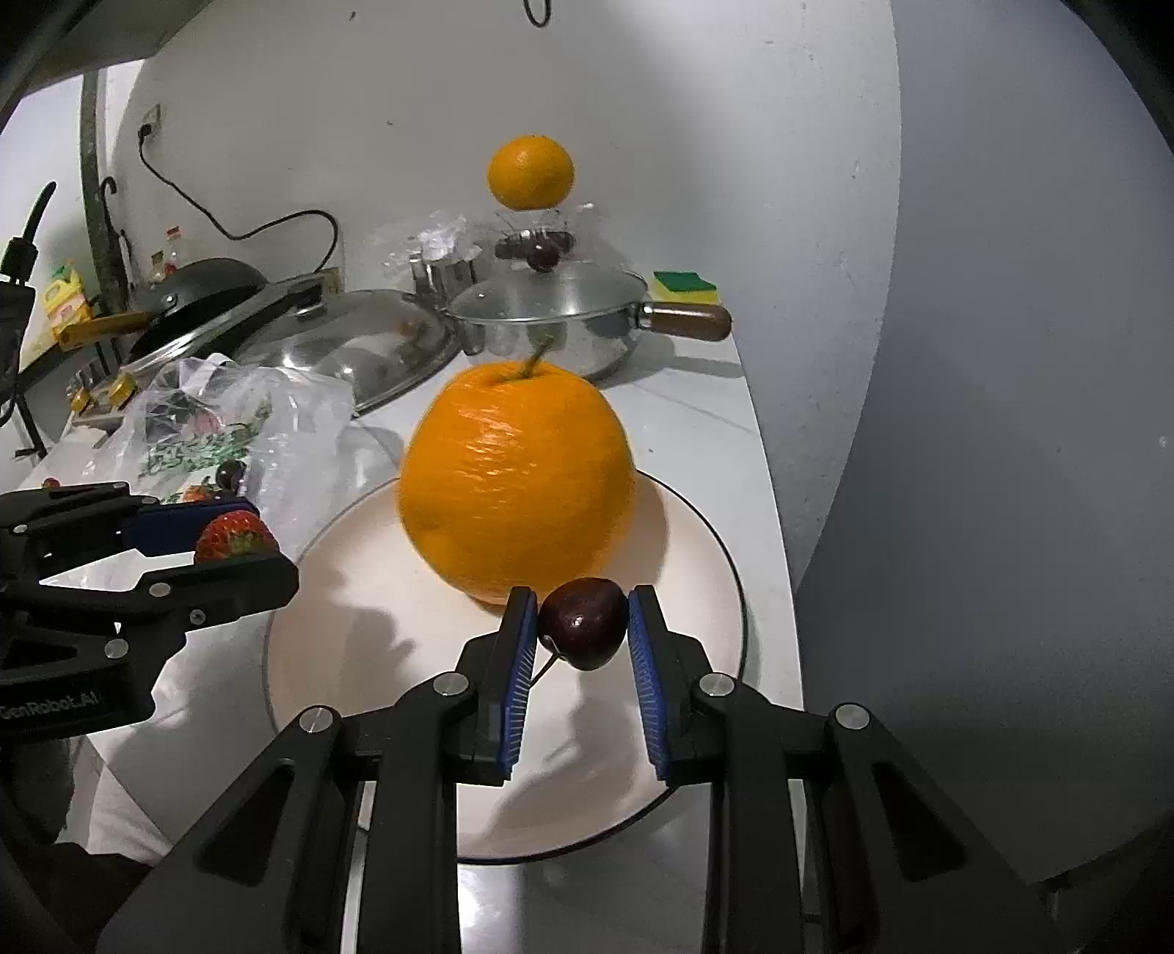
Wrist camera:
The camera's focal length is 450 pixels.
1. Suppose a cable pulls the small orange at pixel (532,170) and the large orange at pixel (519,475) toward the lens at the same speed. Does the large orange at pixel (519,475) arrive first?
A) no B) yes
B
2. A caption banner slides in from one edge of the photo. From which edge, bottom or top, must it come to cover the large orange at pixel (519,475) before the small orange at pixel (532,170)?
A) bottom B) top
A
